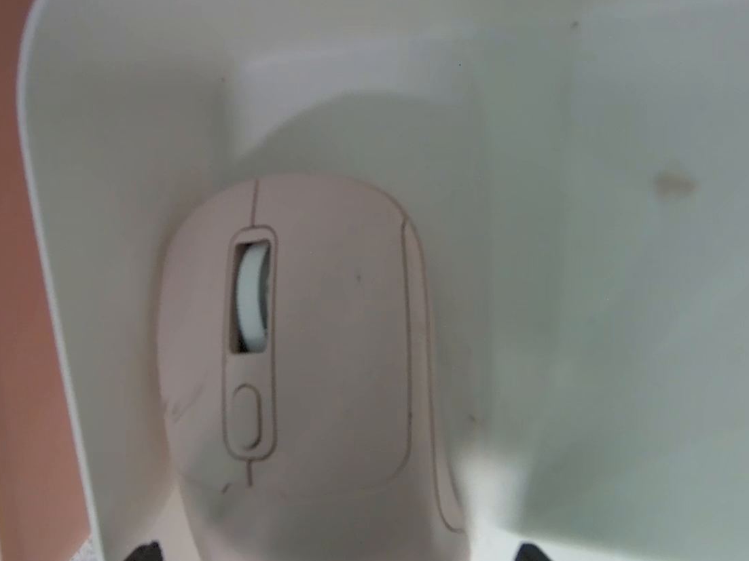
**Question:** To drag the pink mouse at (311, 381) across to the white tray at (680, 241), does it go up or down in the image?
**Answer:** up

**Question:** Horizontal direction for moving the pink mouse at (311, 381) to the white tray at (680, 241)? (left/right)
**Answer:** right

